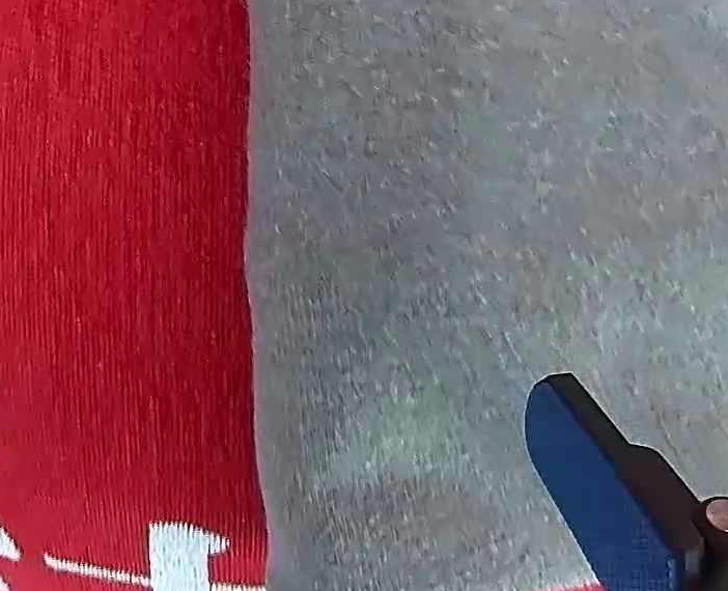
How far into the scene is the spot at 507,91, counting from the camera?
134 mm

If I'm looking through this camera, how far away is the spot at 25,33?
165 mm

Compute the depth of the spot at 85,542 in camera coordinates.
197 mm

Depth check: which is nearer the camera, the spot at 299,143 or the spot at 235,558?
The spot at 299,143

I want to know how far the spot at 452,278 is from the camera.
140 mm

What's the camera depth reading for the spot at 329,429?
148 mm

Please determine how far apart the spot at 25,33 and the spot at 329,429 are.
147 mm

